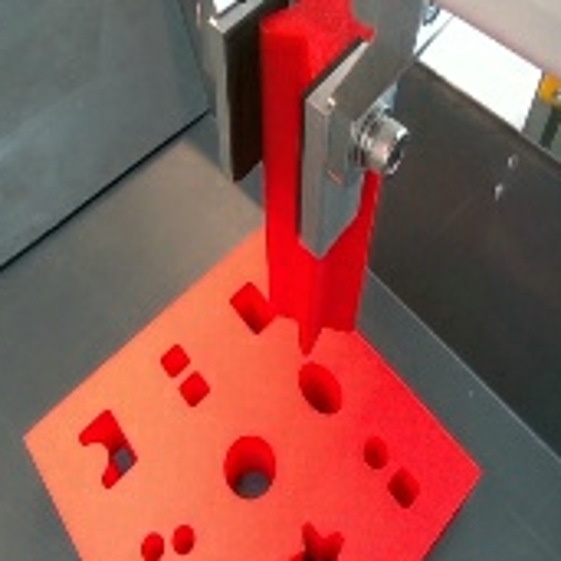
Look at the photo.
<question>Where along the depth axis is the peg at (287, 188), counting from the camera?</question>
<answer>Estimated at 0.156 meters.</answer>
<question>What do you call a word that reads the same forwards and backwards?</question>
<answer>A palindrome</answer>
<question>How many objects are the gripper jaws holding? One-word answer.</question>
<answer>One</answer>
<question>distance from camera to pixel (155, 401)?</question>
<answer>Depth: 0.368 meters.</answer>
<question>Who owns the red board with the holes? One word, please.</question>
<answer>Unknown</answer>
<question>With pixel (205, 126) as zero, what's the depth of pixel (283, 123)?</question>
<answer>Depth difference is -0.441 meters.</answer>
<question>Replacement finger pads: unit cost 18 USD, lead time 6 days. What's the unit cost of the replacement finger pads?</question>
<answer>The replacement finger pads cost 18 USD each.</answer>
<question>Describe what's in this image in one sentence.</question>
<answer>A metal gripper holds a long red star-shaped bar above a flat red board with holes of various shapes, on a grey surface.</answer>
